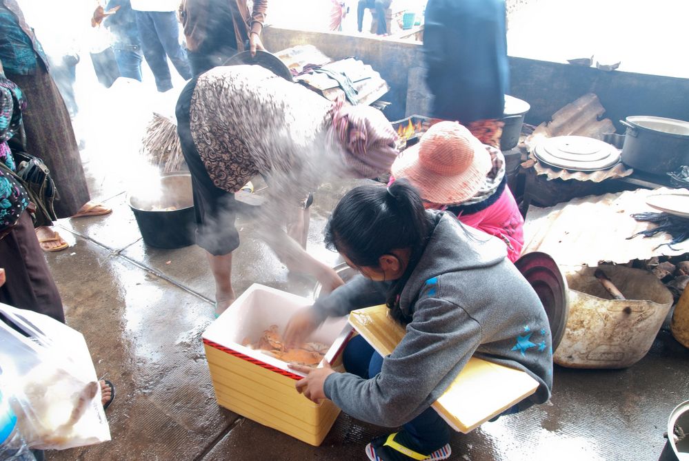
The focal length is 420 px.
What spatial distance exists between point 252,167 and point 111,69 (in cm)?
503

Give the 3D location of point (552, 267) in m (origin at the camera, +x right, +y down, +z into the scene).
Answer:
(1.10, 0.19, 2.23)

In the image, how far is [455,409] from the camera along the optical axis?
1381mm

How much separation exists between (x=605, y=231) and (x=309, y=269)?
209cm

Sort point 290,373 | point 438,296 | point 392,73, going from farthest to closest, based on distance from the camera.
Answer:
point 392,73
point 290,373
point 438,296

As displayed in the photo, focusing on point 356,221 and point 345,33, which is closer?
point 356,221

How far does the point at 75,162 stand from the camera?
9.21 ft

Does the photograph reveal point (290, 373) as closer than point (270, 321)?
Yes

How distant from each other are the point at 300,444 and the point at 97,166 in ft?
13.9

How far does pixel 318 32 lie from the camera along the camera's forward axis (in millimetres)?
6023

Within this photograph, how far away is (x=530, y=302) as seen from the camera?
1551 millimetres

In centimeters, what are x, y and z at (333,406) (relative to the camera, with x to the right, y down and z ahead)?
(-5, 86, 205)

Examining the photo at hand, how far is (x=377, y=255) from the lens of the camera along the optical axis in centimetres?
144

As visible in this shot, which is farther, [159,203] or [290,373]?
[159,203]

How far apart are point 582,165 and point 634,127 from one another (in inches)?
19.2

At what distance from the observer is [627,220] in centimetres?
293

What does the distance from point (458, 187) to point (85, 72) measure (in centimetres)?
688

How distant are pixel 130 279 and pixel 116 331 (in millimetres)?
545

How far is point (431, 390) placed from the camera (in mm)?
1387

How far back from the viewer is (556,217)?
137 inches

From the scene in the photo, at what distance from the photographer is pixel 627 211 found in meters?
3.04

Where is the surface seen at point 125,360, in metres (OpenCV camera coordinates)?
(-1.33, 0.78, 2.55)

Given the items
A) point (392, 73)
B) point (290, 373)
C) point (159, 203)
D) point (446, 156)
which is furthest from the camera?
point (392, 73)
